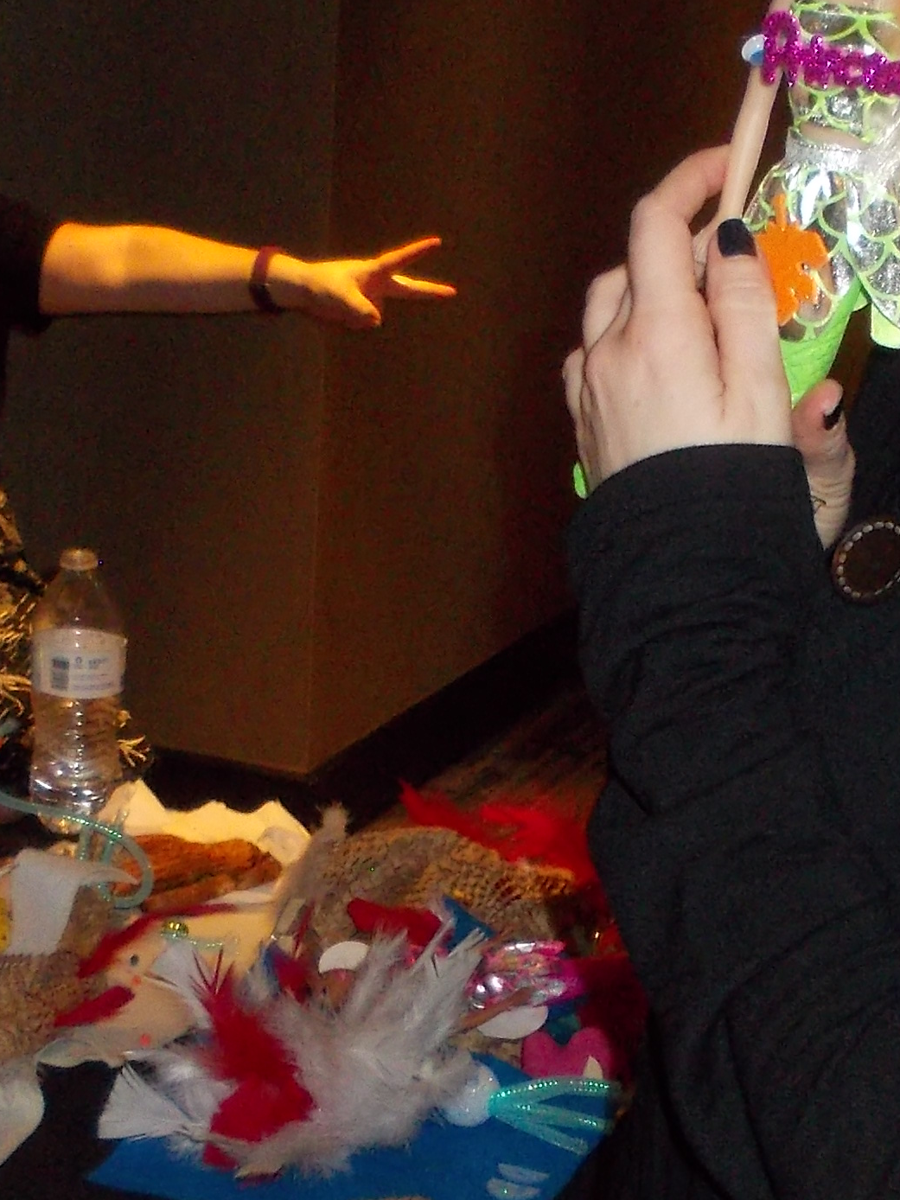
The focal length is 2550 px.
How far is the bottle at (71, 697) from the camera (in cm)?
183.1
